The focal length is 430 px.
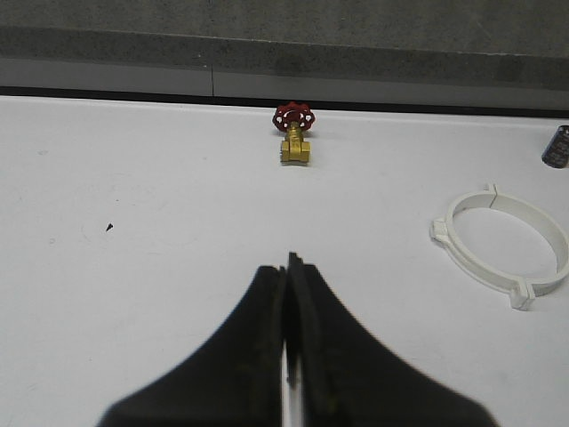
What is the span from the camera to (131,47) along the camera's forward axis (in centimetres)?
53.4

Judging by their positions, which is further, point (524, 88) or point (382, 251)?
point (524, 88)

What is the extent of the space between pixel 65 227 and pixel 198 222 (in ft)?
0.413

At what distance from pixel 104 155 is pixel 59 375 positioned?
0.841ft

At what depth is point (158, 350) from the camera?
34.2 cm

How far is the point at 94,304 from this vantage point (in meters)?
0.366

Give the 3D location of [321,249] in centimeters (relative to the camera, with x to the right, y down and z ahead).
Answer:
(3.5, 5.4, 42.4)

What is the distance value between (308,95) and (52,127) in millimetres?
324

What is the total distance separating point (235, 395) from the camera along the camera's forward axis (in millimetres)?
62

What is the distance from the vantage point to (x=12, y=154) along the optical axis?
49.4 cm

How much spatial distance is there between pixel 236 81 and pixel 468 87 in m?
0.310

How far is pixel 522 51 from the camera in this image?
1.786 ft

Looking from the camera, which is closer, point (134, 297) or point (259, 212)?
point (134, 297)

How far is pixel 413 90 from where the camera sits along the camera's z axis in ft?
1.928

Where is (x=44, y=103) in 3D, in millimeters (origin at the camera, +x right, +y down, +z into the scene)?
(-310, -116, 568)

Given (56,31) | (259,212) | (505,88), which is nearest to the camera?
(259,212)

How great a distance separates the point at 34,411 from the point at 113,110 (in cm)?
37.1

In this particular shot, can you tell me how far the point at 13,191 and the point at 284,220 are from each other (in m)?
0.281

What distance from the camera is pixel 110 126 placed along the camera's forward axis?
0.543 meters

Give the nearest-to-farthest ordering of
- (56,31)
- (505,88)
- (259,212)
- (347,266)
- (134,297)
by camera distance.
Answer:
(134,297) → (347,266) → (259,212) → (56,31) → (505,88)

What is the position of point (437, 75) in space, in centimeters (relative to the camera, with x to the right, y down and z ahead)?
(19.8, -15.4, 57.0)

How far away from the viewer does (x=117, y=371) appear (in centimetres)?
32.8

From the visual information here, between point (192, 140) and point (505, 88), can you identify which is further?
point (505, 88)
